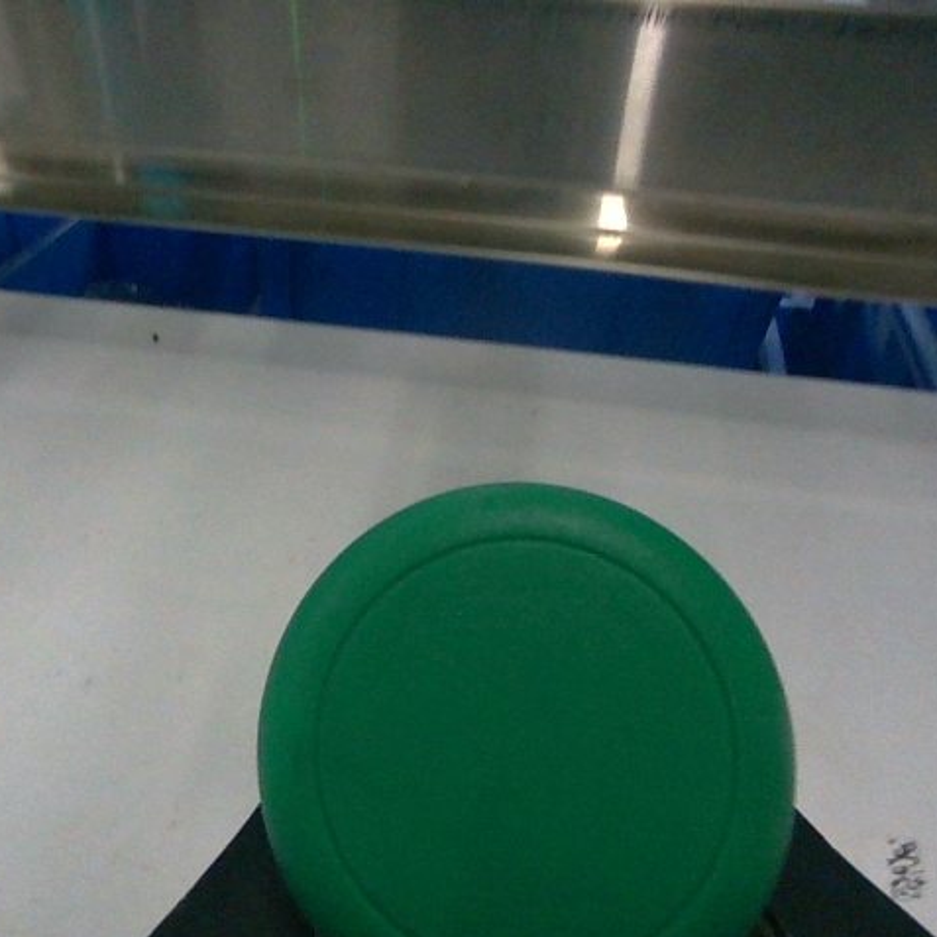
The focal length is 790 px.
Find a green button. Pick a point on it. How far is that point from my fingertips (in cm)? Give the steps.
Where the fingertips would meet: pixel (497, 665), depth ≈ 10.1 cm
Green button: pixel (529, 719), depth ≈ 6.3 cm
Forward = object depth − fingertip depth = 6.3 − 10.1 = -3.8 cm
Right of the fingertips ≈ -0.1 cm
Down from the fingertips ≈ -0.4 cm
Total distance = √(forward² + right² + down²) = √((-3.8)² + (-0.1)² + (-0.4)²) = 3.8 cm
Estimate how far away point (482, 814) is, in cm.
6.2
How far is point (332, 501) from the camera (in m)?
0.352
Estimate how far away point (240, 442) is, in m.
0.375
